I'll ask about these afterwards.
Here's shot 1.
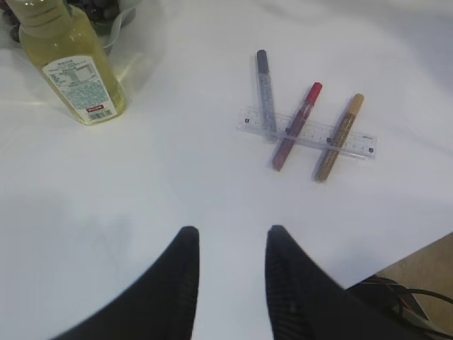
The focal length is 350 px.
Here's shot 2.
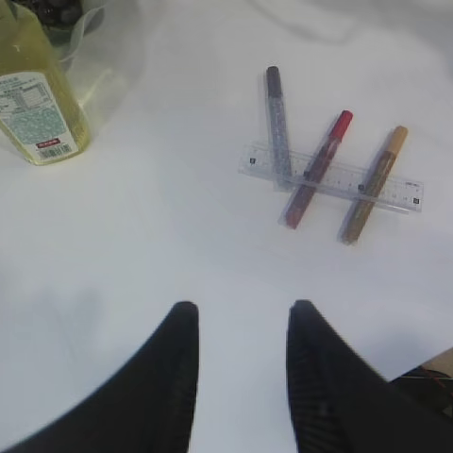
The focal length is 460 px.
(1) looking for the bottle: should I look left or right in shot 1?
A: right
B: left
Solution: B
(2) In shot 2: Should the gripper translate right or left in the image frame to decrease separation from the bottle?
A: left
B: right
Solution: A
